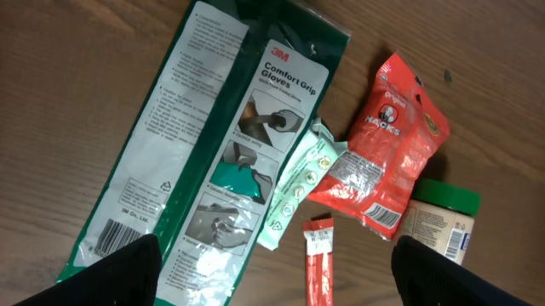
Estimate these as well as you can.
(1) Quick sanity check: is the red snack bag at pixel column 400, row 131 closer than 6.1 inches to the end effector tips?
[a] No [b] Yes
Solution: a
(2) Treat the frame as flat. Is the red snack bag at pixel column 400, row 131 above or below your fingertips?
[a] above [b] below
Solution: a
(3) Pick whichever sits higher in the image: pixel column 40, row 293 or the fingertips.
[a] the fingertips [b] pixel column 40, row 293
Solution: a
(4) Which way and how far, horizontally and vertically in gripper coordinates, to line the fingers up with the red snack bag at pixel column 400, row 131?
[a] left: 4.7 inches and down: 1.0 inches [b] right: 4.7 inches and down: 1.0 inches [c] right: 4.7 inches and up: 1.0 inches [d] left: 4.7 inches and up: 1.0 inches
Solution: b
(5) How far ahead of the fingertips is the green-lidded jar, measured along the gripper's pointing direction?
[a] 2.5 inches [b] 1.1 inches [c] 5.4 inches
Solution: c
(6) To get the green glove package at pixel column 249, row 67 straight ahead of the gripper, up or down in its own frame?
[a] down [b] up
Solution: b
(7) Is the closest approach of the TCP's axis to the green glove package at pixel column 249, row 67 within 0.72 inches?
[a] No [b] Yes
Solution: a
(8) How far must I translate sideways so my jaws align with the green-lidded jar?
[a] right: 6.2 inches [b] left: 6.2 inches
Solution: a
